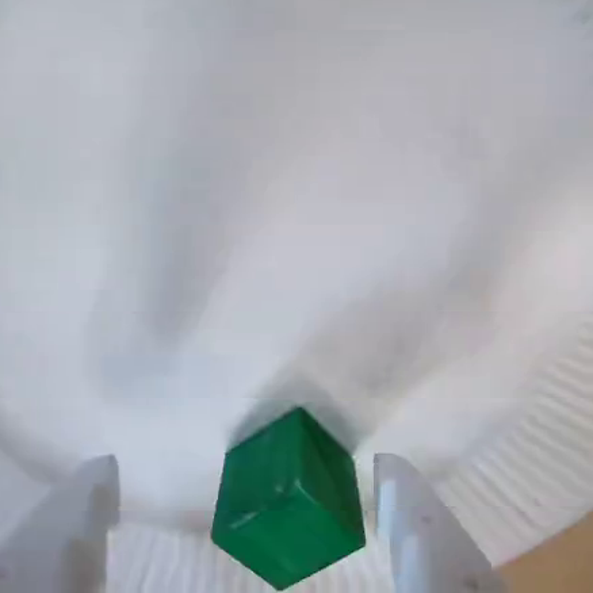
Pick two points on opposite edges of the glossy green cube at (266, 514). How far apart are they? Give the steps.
Real size ≈ 3.7 cm
Edges: (216, 544), (353, 463)
Size in pixels = √((353 − 216)² + (544 − 463)²) = 159 px
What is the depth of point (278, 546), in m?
0.103
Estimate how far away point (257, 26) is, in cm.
8.0
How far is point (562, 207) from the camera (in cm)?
9.7
